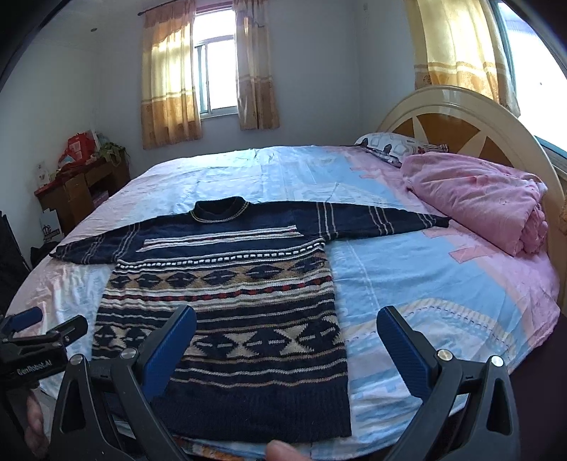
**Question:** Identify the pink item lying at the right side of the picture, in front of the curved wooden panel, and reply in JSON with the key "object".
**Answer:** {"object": "folded blanket"}

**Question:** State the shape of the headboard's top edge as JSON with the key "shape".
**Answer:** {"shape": "curved arch"}

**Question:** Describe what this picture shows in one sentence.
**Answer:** A dark patterned sweater is spread out on a large bed in a bedroom with curtained windows, with black and blue gripper fingers in the foreground.

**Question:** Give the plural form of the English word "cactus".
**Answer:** Cacti or cactuses

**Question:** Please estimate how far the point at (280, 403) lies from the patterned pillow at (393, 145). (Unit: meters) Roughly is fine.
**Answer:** 1.3 metres

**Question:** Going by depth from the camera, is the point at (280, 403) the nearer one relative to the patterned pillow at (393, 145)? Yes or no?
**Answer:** Yes

